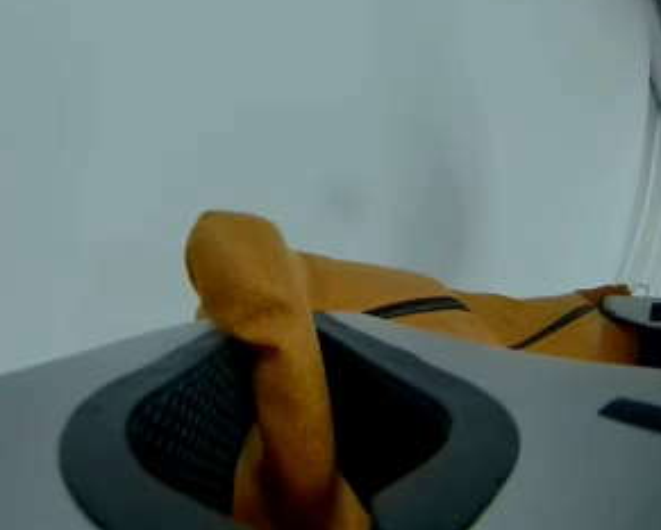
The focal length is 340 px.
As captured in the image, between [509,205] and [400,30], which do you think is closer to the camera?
[400,30]

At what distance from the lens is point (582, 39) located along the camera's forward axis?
758mm

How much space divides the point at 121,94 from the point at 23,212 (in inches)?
6.64

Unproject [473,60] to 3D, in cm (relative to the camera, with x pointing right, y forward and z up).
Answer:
(27.8, 53.8, 35.2)

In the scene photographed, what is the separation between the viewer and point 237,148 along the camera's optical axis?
381mm

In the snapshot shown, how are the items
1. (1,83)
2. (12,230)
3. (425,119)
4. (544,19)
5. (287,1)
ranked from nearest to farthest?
1. (1,83)
2. (12,230)
3. (287,1)
4. (425,119)
5. (544,19)

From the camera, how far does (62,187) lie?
0.950ft

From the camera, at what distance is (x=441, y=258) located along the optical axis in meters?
0.657

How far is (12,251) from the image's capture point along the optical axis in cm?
28.5

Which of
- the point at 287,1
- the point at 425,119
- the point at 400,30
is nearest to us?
the point at 287,1

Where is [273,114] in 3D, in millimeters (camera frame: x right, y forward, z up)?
(-68, 389, 182)

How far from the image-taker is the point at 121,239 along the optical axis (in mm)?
348

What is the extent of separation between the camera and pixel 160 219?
364 mm

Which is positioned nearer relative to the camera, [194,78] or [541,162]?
[194,78]

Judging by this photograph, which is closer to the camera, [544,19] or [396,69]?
[396,69]

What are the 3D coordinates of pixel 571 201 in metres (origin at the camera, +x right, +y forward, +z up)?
(0.714, 0.932, 0.142)

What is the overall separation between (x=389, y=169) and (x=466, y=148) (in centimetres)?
19.1

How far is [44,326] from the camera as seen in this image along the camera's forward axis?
0.335 metres

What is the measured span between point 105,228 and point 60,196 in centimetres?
6.1

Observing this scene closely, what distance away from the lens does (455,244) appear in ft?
2.187

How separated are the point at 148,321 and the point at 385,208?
0.375 m

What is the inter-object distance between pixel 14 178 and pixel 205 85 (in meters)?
0.236

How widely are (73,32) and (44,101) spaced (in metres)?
0.079
